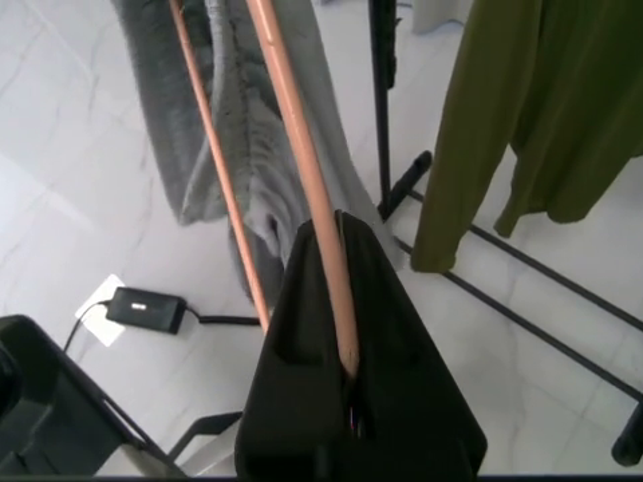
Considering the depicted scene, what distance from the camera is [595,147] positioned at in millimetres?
565

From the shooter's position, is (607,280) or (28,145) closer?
(607,280)

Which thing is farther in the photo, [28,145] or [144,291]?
[28,145]

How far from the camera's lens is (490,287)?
42.81 inches

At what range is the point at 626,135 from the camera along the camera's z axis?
547mm

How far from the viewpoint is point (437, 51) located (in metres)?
1.412

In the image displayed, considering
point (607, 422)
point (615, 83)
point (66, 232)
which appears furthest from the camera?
point (66, 232)

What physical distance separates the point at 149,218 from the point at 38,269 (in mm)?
380

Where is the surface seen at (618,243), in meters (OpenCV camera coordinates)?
(0.717, 0.005, 1.085)

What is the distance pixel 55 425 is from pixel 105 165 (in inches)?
45.83

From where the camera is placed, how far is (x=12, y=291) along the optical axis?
1.249 meters

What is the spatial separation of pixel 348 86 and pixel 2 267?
4.087 ft

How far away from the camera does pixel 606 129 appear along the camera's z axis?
0.538 m

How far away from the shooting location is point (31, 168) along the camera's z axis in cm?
142.5

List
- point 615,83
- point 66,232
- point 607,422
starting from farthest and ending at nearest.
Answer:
1. point 66,232
2. point 607,422
3. point 615,83

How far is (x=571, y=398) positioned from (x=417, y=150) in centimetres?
73.6

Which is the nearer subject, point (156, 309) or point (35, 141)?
point (156, 309)

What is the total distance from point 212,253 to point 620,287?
3.359 ft

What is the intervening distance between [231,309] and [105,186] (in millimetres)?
622

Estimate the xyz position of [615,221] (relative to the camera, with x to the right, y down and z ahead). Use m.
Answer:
(0.726, -0.048, 1.109)

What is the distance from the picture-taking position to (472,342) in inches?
41.04

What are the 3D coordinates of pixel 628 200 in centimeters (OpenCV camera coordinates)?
(77.0, -10.3, 112.6)

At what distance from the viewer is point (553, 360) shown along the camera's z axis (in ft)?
3.283
